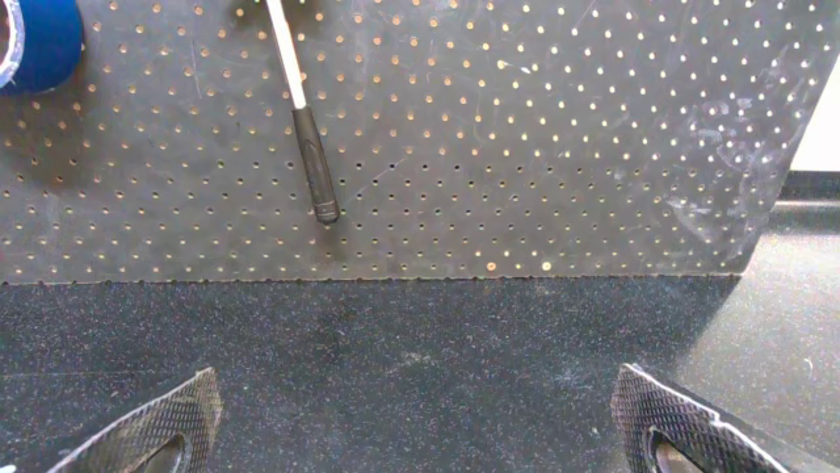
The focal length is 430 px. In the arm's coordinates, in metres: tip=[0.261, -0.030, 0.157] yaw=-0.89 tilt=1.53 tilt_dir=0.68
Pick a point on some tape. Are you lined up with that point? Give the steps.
Tape: at (32, 38)
Spot straight below the gripper: below the image
Gap right in the image ≈ -0.224 m
Gap up in the image ≈ 0.192 m
Image right, in the arm's axes = (cos(yaw), sin(yaw)) = (cos(-0.89), sin(-0.89)) = (0.629, -0.777)
Image up, in the arm's axes = (-sin(yaw), cos(yaw)) = (0.777, 0.629)
Move = gap right × image right + gap up × image up = -0.224 × (0.629, -0.777) + 0.192 × (0.777, 0.629) = (0.008, 0.295) m
Target = tip + move = (0.261, -0.030) + (0.008, 0.295) = (0.269, 0.265) m
Distance to move = √(0.008² + 0.295²) = 0.295 m
Lined up (within 0.02 m)? 0.295 ≥ 0.02, so no
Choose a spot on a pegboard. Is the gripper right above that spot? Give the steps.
Pegboard: at (592, 145)
Spot straight below the gripper: below the image
Gap right in the image ≈ 0.138 m
Gap up in the image ≈ 0.273 m
Image right, in the arm's axes = (cos(yaw), sin(yaw)) = (cos(-0.89), sin(-0.89)) = (0.629, -0.777)
Image up, in the arm's axes = (-sin(yaw), cos(yaw)) = (0.777, 0.629)
Move = gap right × image right + gap up × image up = 0.138 × (0.629, -0.777) + 0.273 × (0.777, 0.629) = (0.299, 0.064) m
Target = tip + move = (0.261, -0.030) + (0.299, 0.064) = (0.560, 0.034) m
Distance to move = √(0.299² + 0.064²) = 0.306 m
Lined up (within 0.02 m)? 0.306 ≥ 0.02, so no
